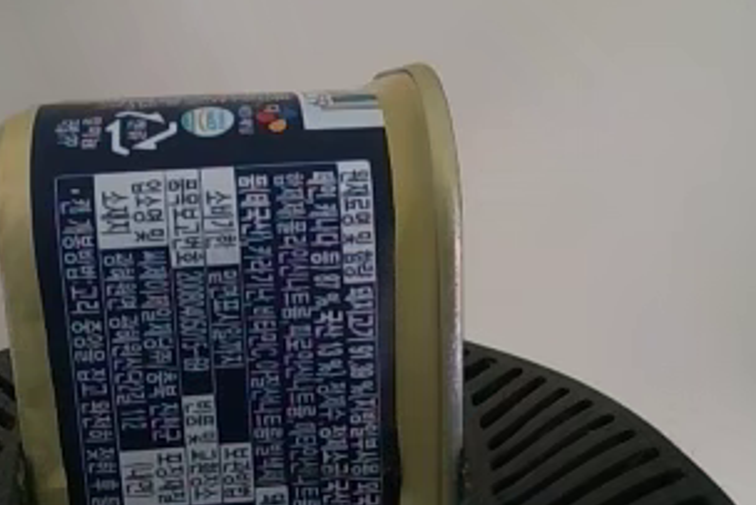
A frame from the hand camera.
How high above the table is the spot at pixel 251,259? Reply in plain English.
Its height is 0.137 m.
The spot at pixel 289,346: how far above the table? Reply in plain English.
It's 0.137 m up.
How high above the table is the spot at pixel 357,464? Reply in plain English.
Its height is 0.136 m.
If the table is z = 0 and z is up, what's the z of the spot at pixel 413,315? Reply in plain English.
It's 0.139 m up.
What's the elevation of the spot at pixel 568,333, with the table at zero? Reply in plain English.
It's 0.000 m up.
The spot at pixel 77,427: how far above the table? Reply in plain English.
Its height is 0.131 m.
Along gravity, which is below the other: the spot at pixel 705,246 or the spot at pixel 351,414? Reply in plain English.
The spot at pixel 705,246 is lower.
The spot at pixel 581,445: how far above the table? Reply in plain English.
Its height is 0.143 m.
